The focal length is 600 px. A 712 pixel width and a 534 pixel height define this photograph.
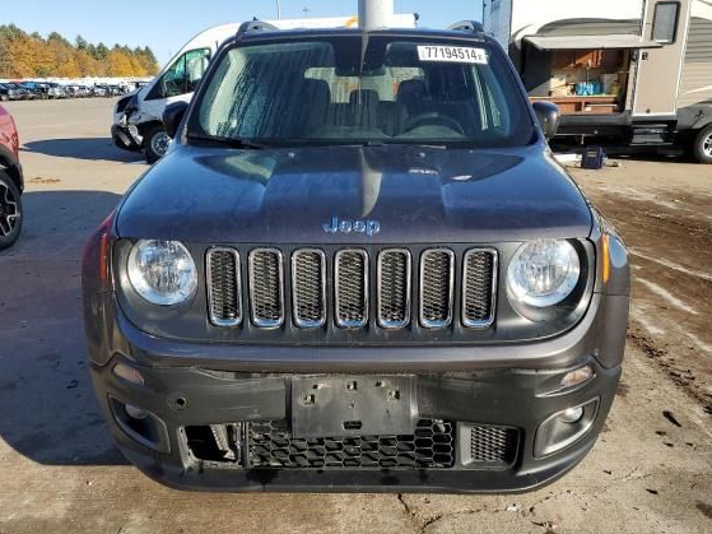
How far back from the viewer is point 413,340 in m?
1.99

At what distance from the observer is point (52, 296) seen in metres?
5.10

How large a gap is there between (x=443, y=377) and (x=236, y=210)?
904 millimetres

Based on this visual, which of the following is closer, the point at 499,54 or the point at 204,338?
the point at 204,338

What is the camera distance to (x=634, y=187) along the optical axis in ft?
32.8

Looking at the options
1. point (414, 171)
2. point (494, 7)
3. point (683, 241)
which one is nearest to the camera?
point (414, 171)

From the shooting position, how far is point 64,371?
3.76 metres

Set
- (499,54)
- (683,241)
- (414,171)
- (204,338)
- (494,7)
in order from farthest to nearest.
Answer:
(494,7) → (683,241) → (499,54) → (414,171) → (204,338)

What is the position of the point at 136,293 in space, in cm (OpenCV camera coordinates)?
(-77, 9, 212)

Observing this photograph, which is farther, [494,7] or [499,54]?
[494,7]

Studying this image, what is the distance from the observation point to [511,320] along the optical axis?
6.68 feet

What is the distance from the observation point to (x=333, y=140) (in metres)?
2.88

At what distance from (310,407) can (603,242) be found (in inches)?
45.6

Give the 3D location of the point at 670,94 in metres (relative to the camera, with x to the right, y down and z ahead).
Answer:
(6.29, -3.44, 11.96)

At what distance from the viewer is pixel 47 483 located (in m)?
2.73

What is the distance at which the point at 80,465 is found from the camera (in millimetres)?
2848

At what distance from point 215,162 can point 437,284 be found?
120cm

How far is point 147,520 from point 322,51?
2.53m

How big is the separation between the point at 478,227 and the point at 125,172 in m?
11.3

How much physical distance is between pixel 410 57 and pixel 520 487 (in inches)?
90.3

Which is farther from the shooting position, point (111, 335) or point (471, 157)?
point (471, 157)

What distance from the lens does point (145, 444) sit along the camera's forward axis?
2.19 meters

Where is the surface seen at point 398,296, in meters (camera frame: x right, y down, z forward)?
(0.14, 0.10, 2.02)
